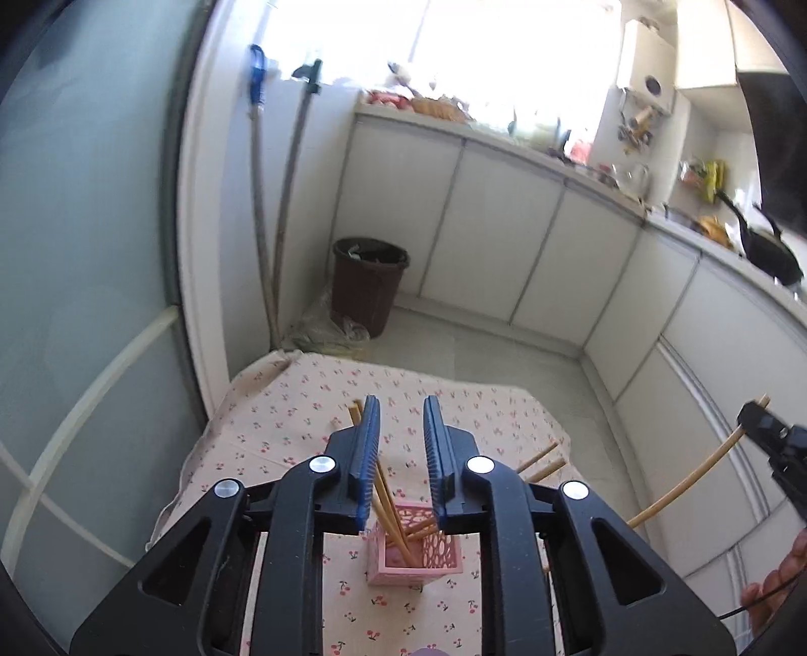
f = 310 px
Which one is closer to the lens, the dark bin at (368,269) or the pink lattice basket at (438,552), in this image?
the pink lattice basket
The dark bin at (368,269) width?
21.2cm
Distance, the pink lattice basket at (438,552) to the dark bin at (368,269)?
79.5cm
